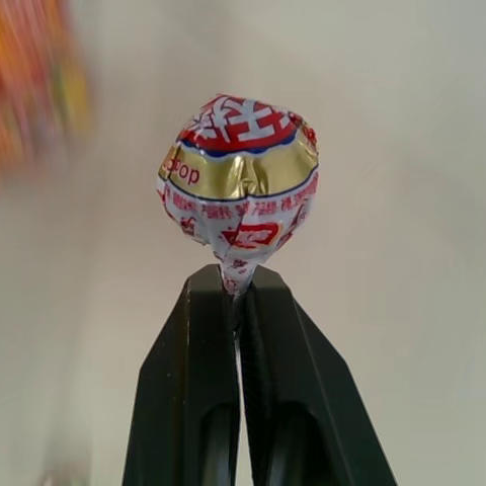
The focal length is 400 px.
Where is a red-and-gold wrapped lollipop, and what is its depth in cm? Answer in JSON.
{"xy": [238, 177], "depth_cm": 7.1}
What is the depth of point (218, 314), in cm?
7.4
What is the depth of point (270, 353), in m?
0.066
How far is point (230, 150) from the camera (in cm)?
7.3
